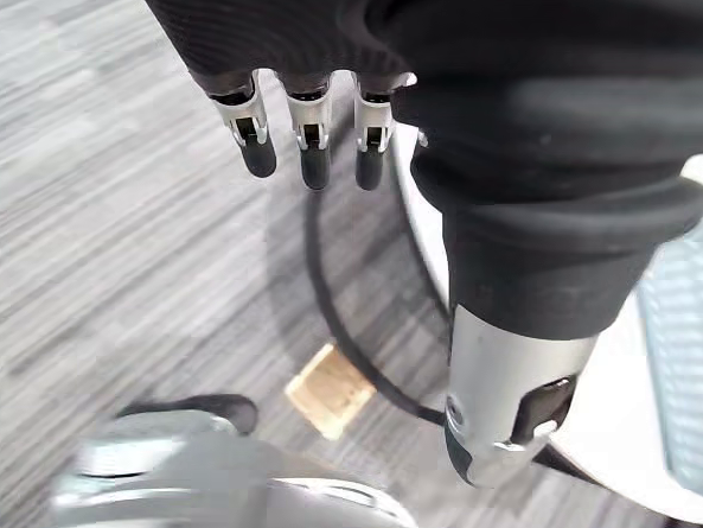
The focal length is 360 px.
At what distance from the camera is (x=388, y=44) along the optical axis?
0.203 feet

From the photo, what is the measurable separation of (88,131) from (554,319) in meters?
0.680

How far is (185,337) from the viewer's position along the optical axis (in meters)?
0.524

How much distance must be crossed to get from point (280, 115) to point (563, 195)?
2.134 feet

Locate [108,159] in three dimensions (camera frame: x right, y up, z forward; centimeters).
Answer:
(-36.6, 15.7, 54.7)

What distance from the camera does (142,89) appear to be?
0.582 metres

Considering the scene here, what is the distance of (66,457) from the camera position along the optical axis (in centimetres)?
45.4

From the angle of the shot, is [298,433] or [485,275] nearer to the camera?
[485,275]

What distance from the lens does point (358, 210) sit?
63.8cm

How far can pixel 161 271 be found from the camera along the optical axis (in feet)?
1.753

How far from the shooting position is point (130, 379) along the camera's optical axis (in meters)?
0.493

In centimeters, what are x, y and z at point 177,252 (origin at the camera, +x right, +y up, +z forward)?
(-26.4, 1.7, 54.6)

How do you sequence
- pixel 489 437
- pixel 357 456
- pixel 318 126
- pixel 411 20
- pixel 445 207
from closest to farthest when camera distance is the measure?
pixel 411 20, pixel 445 207, pixel 489 437, pixel 318 126, pixel 357 456

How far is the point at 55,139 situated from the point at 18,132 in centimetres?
4.8

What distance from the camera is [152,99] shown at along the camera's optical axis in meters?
0.583

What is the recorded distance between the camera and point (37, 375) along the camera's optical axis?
0.465 meters

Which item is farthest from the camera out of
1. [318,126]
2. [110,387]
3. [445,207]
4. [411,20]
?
[110,387]

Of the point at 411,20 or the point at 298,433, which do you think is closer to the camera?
the point at 411,20

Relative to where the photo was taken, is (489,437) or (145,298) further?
(145,298)

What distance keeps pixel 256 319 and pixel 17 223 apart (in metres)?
0.349

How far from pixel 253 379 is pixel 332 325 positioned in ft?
0.477

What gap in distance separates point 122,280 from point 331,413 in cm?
36.5

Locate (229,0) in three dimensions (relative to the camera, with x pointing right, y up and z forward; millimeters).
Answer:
(-21, 46, 63)
